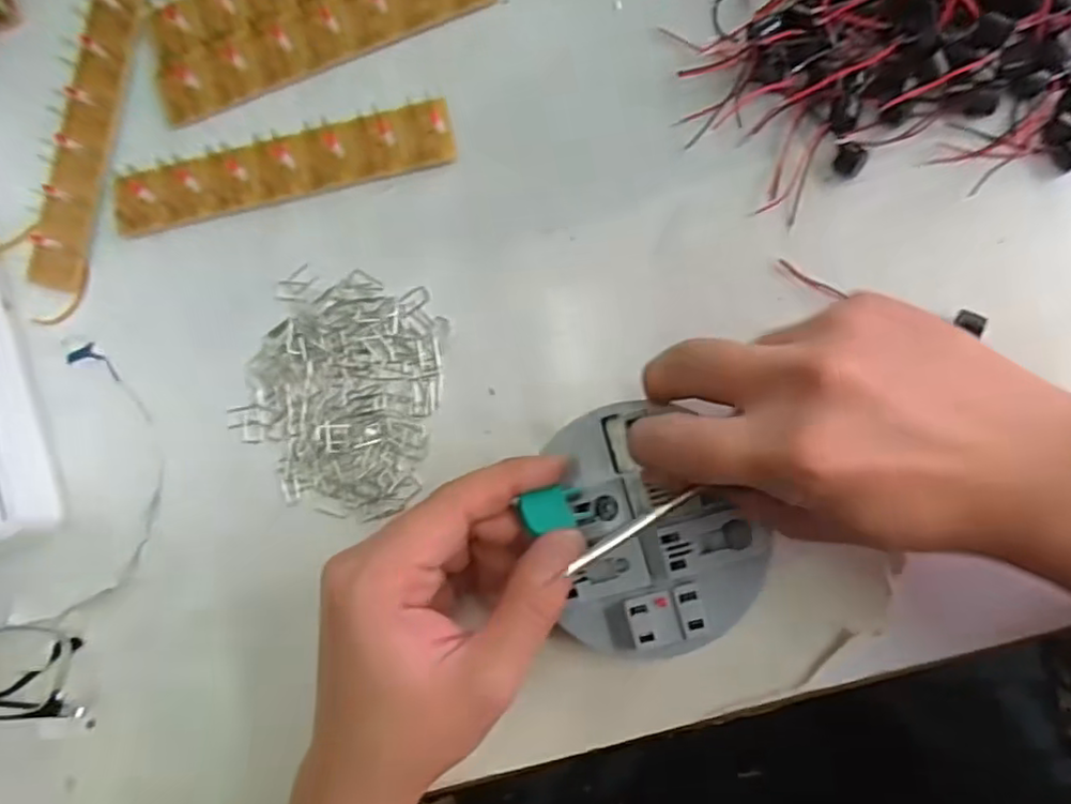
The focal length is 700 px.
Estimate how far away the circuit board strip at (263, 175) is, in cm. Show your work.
Endpoints: (114, 209), (451, 128)
Real span ≈ 15.9 cm
Apparent span = sqrt((451 - 114)^2 + (209 - 128)^2) = 347 px
Depth = focal length * real span / apparent span = 700 * 15.9 / 347 = 32.1 cm
